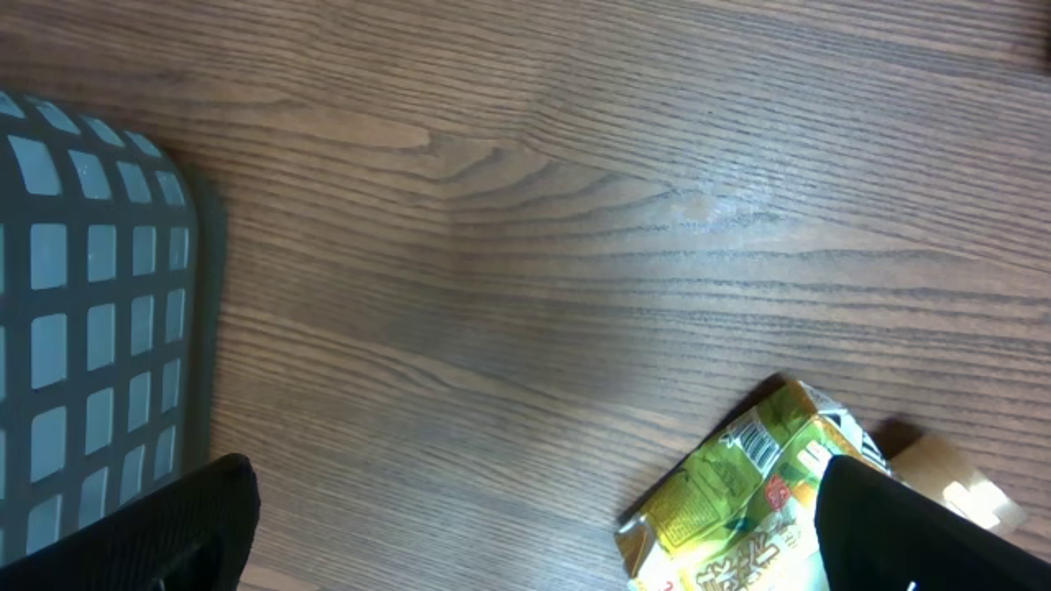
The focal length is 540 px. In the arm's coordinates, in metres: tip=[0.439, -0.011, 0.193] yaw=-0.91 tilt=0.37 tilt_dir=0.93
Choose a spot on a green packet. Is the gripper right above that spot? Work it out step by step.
Green packet: at (716, 536)
Going straight down, the gripper lands at: (563, 322)
Error right in the picture ≈ 0.078 m
Error up in the picture ≈ -0.097 m
Picture right, in the arm's axes = (cos(yaw), sin(yaw)) = (cos(-0.91), sin(-0.91)) = (0.614, -0.790)
Picture up, in the arm's axes = (-sin(yaw), cos(yaw)) = (0.790, 0.614)
Move = error right · picture right + error up · picture up = 0.078 · (0.614, -0.790) + (-0.097) · (0.790, 0.614) = (-0.029, -0.121) m
Goal = tip + move = (0.439, -0.011) + (-0.029, -0.121) = (0.410, -0.132) m
Distance to move = √((-0.029)² + (-0.121)²) = 0.124 m
Lined up (within 0.02 m)? 0.124 ≥ 0.02, so no
